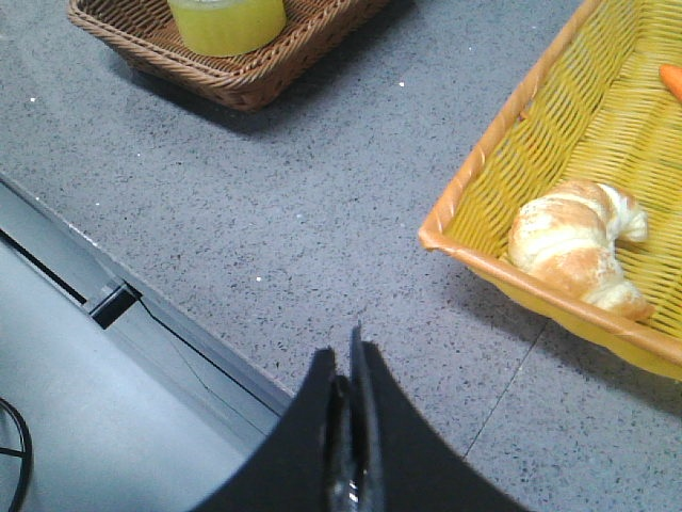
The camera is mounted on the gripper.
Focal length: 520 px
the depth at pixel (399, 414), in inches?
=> 3.3 in.
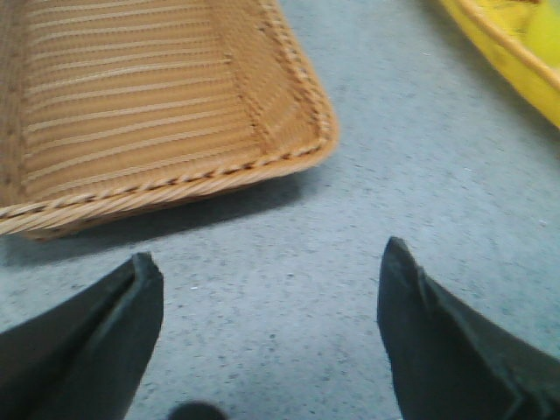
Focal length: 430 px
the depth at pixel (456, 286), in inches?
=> 11.5 in.
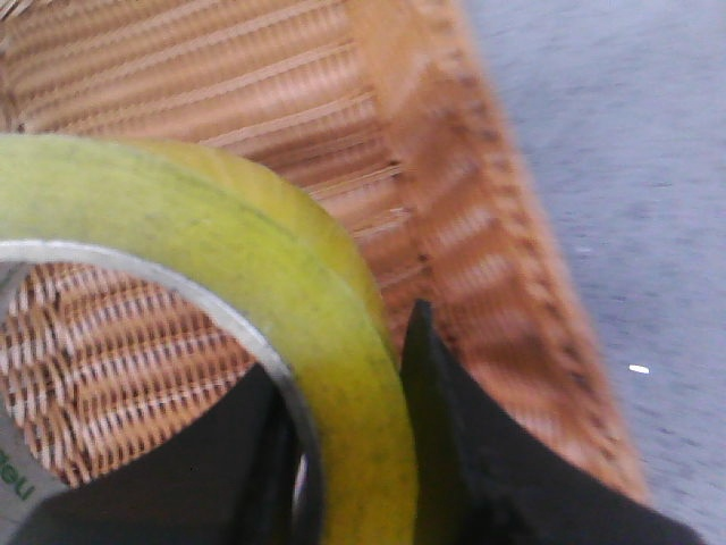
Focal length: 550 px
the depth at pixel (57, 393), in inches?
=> 9.7 in.
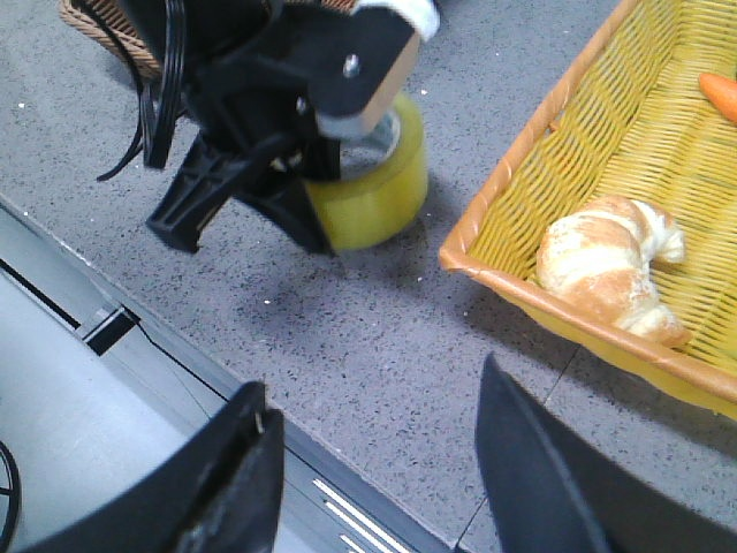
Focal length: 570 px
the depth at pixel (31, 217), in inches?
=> 17.1 in.
